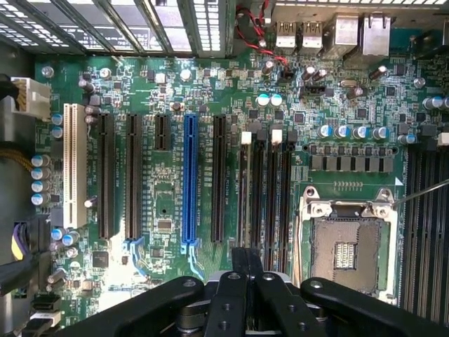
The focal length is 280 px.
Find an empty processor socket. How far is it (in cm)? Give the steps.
Pixel: (347, 246)
Opposite edges: (312, 251), (377, 256)
Size in pixels = √((377 − 312)² + (256 − 251)²) = 65 px
Real size ≈ 4.9 cm
Distance from the camera = focal length × real size / size in pixels = 280 × 4.9 / 65 = 21.1 cm
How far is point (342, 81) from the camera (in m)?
0.20
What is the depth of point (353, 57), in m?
0.18
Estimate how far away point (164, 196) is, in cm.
20.4
